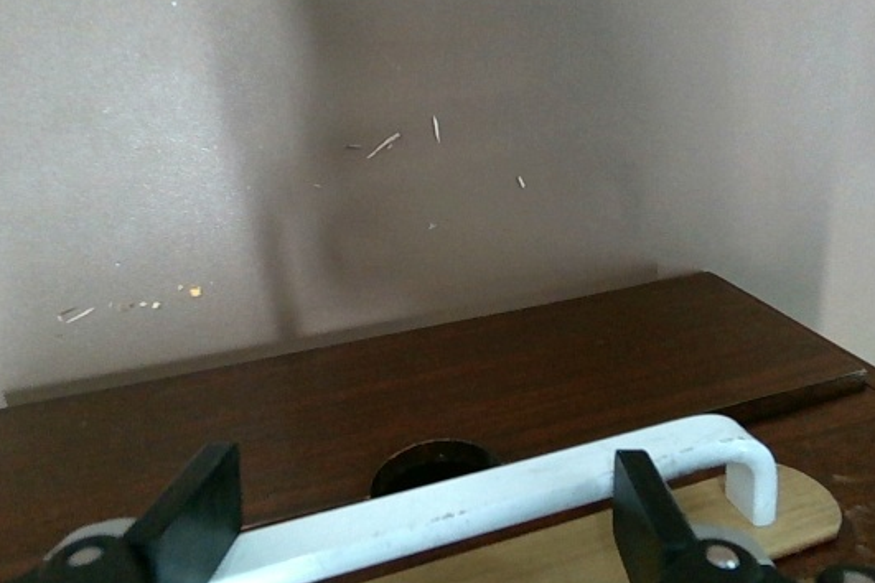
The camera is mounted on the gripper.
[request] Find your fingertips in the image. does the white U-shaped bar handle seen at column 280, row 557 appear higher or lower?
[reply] In the image, the white U-shaped bar handle seen at column 280, row 557 appears lower than the fingertips.
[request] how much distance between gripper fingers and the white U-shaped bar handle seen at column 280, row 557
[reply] The gap is 1.7 inches.
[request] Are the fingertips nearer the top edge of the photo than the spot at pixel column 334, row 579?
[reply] Yes.
